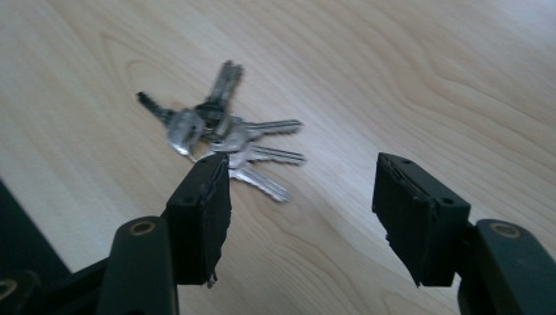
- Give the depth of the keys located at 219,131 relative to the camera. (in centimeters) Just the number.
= 15.8
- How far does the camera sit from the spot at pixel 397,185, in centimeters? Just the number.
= 8.1
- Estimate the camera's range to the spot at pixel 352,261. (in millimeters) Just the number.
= 145
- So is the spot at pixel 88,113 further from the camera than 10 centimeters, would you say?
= Yes
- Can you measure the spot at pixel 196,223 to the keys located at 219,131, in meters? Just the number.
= 0.096
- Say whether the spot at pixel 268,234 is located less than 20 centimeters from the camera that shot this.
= Yes
